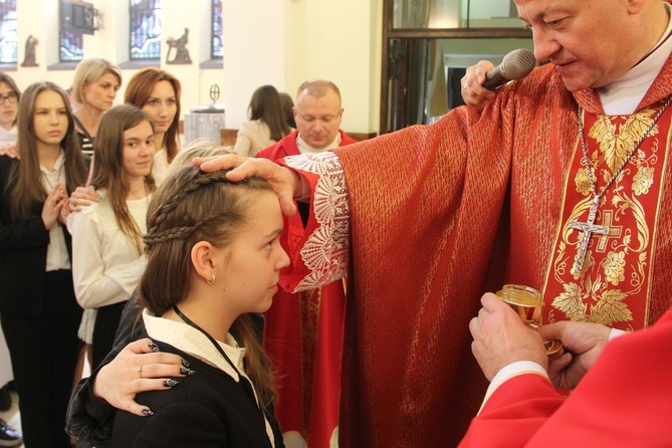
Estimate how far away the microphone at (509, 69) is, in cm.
159.6
